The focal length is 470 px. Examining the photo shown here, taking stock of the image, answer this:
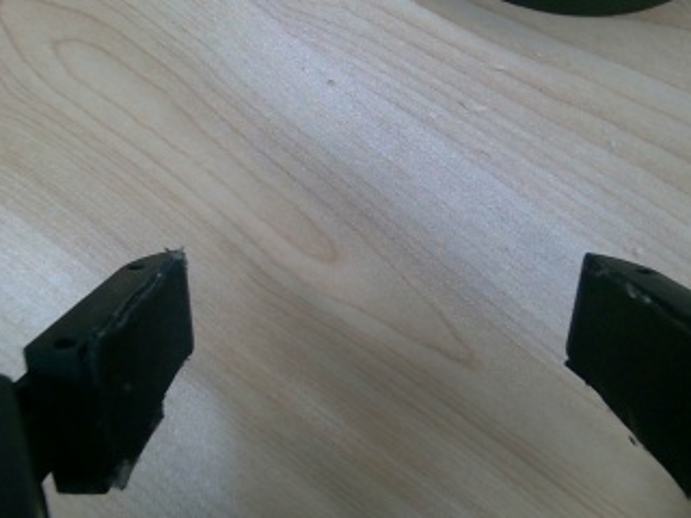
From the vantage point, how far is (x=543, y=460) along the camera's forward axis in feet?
0.43

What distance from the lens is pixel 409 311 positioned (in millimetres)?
133

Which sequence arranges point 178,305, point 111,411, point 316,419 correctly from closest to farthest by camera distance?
point 111,411 < point 178,305 < point 316,419

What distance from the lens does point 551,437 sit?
0.13 meters

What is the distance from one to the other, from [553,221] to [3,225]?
15.8 cm

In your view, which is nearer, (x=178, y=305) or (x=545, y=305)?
(x=178, y=305)

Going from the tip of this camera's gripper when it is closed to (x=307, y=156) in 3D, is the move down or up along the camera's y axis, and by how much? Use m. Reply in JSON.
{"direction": "up", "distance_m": 0.036}

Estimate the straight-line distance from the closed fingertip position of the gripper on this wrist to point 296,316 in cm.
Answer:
3.0

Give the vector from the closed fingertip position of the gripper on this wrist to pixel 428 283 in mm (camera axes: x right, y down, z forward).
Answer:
(16, 1, 22)

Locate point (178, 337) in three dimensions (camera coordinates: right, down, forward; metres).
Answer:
(-0.032, 0.015, 0.088)

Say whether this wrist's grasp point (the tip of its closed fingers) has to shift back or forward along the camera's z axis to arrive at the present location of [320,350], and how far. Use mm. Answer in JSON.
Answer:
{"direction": "forward", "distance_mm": 18}

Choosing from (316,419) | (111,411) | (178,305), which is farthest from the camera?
(316,419)

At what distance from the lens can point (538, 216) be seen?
0.459ft

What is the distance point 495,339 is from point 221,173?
9.2 cm

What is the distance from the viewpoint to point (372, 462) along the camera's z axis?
12.8cm

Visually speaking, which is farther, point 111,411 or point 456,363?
point 456,363

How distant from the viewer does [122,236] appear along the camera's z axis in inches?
5.14

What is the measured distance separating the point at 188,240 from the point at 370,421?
71 mm

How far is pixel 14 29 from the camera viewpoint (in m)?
0.14

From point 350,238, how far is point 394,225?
0.01m

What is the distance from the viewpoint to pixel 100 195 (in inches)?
5.18

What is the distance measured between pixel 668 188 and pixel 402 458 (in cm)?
11.4

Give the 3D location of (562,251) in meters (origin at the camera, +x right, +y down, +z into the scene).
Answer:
(0.064, -0.002, 0.139)

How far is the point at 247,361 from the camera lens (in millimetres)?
129

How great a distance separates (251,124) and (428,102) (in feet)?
0.17

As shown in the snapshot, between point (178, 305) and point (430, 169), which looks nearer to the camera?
point (178, 305)

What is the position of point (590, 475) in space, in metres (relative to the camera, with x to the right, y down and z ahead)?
(0.069, 0.061, 0.131)
